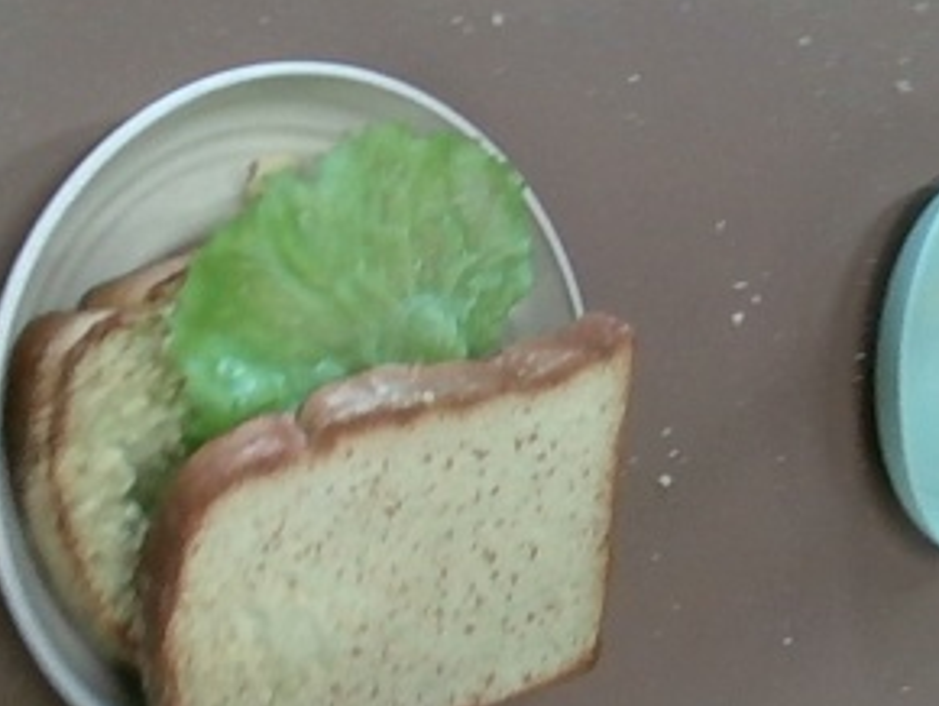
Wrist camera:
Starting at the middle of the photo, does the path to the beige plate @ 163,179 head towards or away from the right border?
Away from.

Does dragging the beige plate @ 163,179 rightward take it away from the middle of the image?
No.

